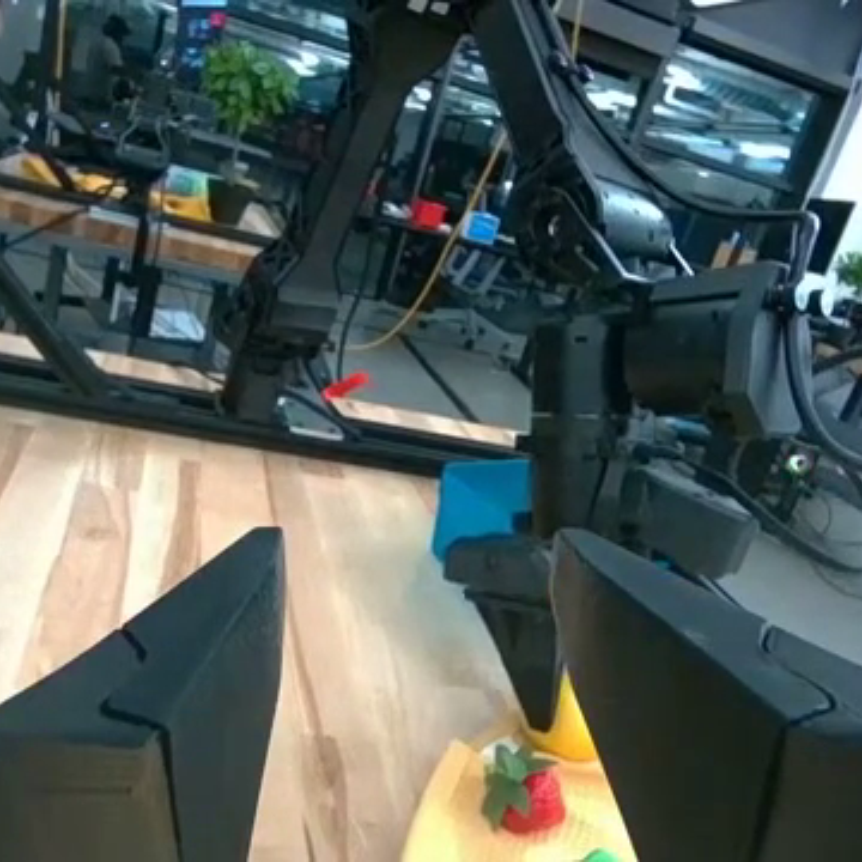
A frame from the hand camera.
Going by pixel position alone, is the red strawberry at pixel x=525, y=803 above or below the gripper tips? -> Below.
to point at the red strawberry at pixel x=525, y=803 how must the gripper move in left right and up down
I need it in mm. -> 60 to the right, 216 down
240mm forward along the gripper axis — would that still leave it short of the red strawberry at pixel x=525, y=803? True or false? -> False.
